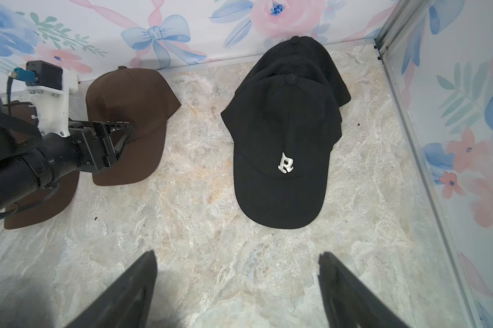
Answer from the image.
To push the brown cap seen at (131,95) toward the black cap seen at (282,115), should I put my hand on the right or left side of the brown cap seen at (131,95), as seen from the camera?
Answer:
left
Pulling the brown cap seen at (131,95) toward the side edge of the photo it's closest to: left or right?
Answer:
left
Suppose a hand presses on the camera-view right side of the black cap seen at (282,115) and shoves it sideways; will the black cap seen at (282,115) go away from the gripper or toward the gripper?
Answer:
toward the gripper
